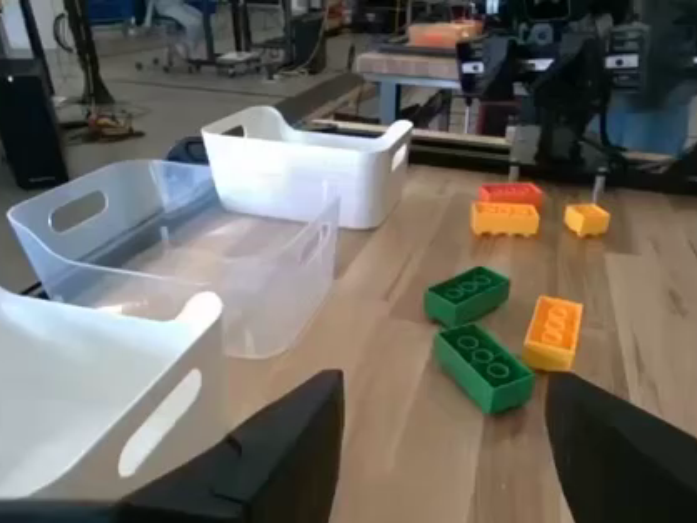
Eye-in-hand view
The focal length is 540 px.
1. Along the gripper's pointing direction, would the green block at <496, 380> lie beyond a 30 centimetres advance? Yes or no?
No
2. sideways move needed to align with the green block at <496, 380>? (Unit: cm)
Right by 4.2 centimetres
